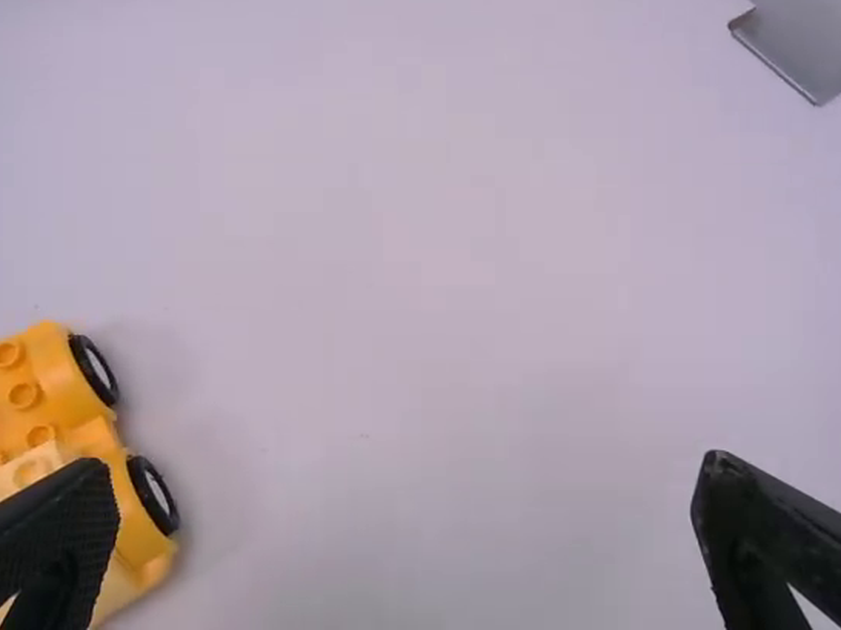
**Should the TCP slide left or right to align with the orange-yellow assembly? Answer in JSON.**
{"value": "left"}

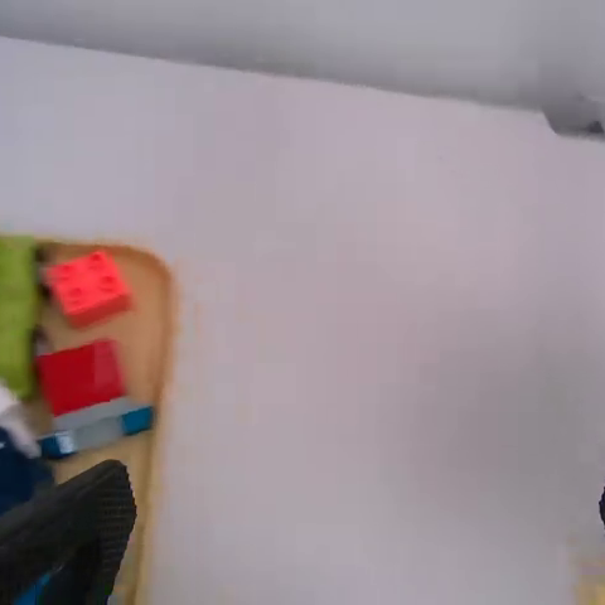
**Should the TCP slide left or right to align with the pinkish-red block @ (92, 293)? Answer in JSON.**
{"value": "left"}

